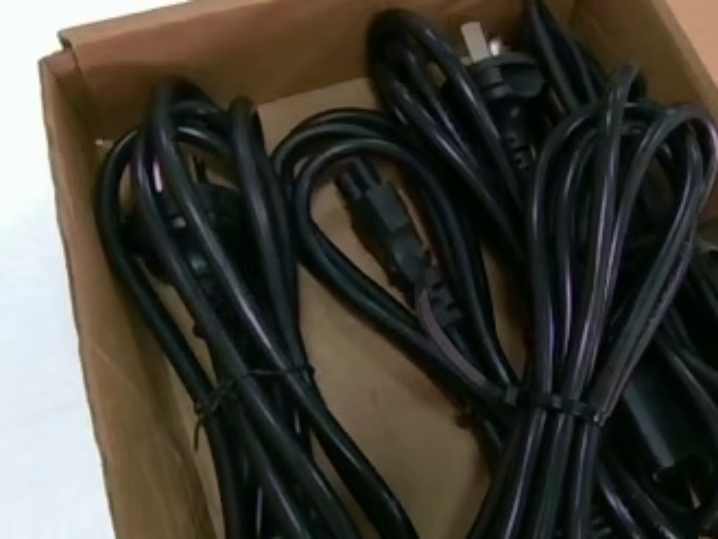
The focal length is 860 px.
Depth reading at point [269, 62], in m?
Approximately 0.286 metres
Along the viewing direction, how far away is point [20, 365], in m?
Approximately 0.277 metres
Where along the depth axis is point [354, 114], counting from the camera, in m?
Approximately 0.280 metres
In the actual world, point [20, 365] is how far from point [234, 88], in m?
Approximately 0.110 metres
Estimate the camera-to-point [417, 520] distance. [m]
Approximately 0.259 metres
